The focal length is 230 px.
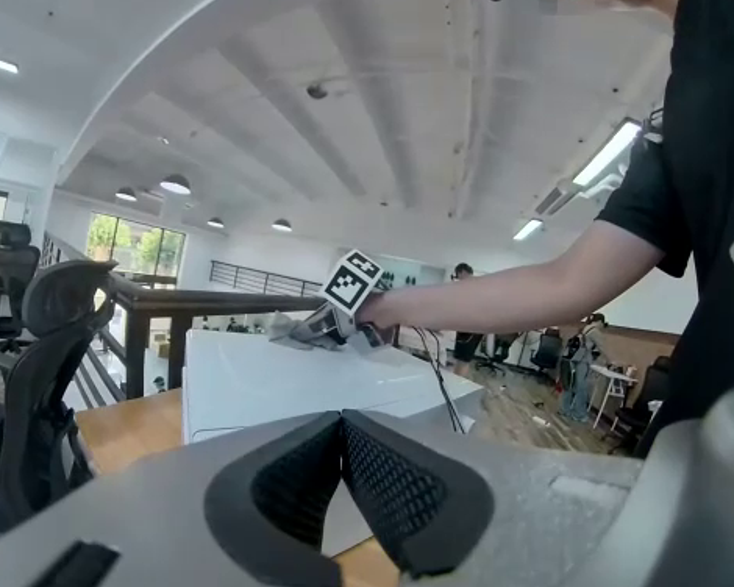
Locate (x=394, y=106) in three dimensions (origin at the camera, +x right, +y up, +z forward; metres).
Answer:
(0.401, 2.414, 2.619)

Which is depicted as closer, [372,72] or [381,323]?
[381,323]

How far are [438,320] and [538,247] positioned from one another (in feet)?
18.46

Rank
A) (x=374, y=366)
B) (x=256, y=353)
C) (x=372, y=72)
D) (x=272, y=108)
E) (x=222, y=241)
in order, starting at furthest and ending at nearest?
(x=222, y=241), (x=272, y=108), (x=372, y=72), (x=374, y=366), (x=256, y=353)

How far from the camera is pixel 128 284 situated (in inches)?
18.88

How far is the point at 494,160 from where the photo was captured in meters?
3.20

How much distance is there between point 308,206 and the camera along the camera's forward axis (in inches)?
215.39

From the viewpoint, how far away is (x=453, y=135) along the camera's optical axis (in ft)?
9.60

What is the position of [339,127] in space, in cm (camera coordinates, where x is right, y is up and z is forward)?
(-37.7, 258.3, 321.5)

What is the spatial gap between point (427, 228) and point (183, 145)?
17.505 ft

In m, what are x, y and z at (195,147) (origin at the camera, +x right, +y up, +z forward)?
(-3.305, 2.919, 3.535)

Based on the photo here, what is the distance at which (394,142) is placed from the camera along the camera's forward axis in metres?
3.38

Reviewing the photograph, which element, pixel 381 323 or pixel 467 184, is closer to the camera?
pixel 381 323

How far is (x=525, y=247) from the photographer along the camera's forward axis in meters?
4.62

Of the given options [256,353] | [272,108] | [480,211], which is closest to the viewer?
[256,353]

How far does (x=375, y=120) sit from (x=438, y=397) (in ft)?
12.01

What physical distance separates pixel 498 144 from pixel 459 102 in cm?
91.7

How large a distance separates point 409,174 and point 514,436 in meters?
4.39

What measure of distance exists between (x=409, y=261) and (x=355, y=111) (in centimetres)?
306.3

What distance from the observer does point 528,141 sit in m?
2.57

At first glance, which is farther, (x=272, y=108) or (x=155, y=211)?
(x=155, y=211)

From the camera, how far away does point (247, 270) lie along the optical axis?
575.2 centimetres

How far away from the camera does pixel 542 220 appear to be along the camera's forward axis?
3418mm
